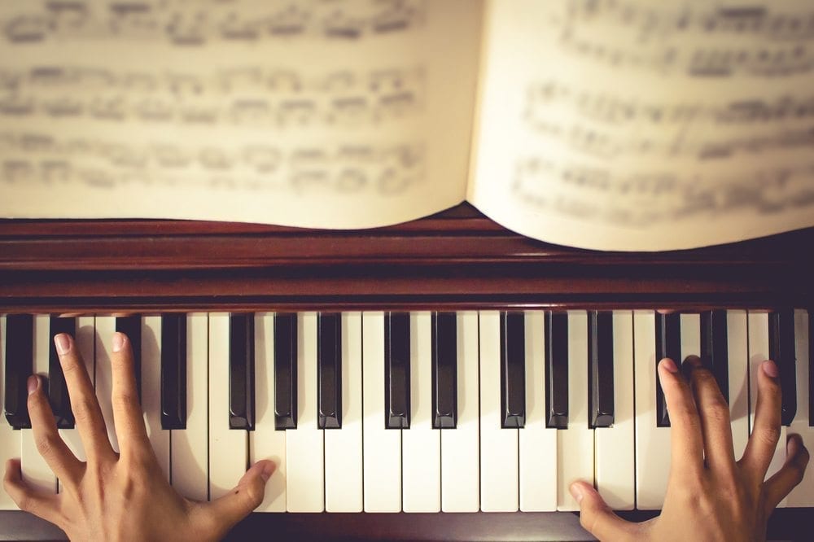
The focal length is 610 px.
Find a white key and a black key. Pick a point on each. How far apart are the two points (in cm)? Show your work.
White key: at (349, 431), depth: about 45.5 cm
Black key: at (330, 369), depth: about 44.3 cm
Difference across the image: about 5.0 cm
Depth difference = 45.5 - 44.3 = 1.2 cm
Total distance = sqrt(difference across the image^2 + depth difference^2) = sqrt(5.0^2 + 1.2^2) = 5.1 cm
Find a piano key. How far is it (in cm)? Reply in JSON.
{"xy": [421, 426], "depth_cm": 45.4}
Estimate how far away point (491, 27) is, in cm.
34.1
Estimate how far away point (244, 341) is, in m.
0.444
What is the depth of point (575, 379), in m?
0.454
